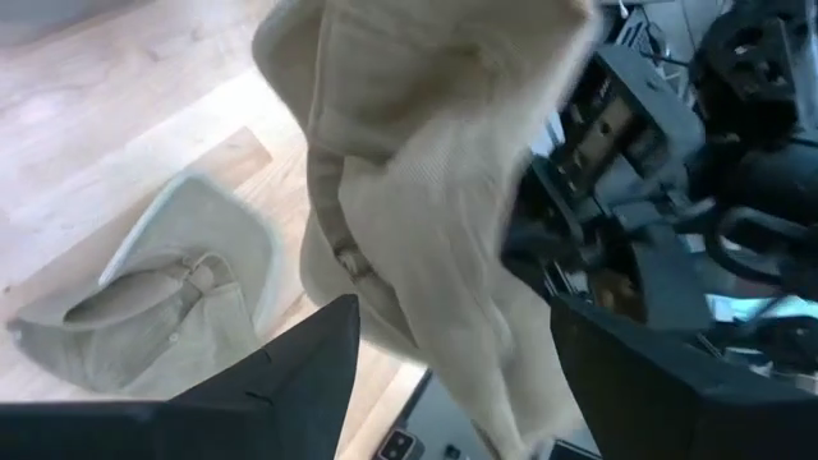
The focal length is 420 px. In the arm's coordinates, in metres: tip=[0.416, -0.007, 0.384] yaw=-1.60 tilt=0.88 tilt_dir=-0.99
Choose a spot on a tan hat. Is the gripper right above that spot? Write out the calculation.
Tan hat: at (134, 334)
Where the gripper would land: (145, 289)
Gap right in the picture ≈ -0.002 m
Gap up in the picture ≈ -0.040 m
Picture right, in the arm's axes = (cos(yaw), sin(yaw)) = (cos(-1.60), sin(-1.60)) = (-0.029, -1.000)
Picture up, in the arm's axes = (-sin(yaw), cos(yaw)) = (1.000, -0.029)
Move = gap right × picture right + gap up × picture up = -0.002 × (-0.029, -1.000) + (-0.040) × (1.000, -0.029) = (-0.040, 0.003) m
Target = tip + move = (0.416, -0.007) + (-0.040, 0.003) = (0.376, -0.004) m
Distance to move = √((-0.040)² + 0.003²) = 0.040 m
Lined up (within 0.02 m)? 0.040 ≥ 0.02, so no
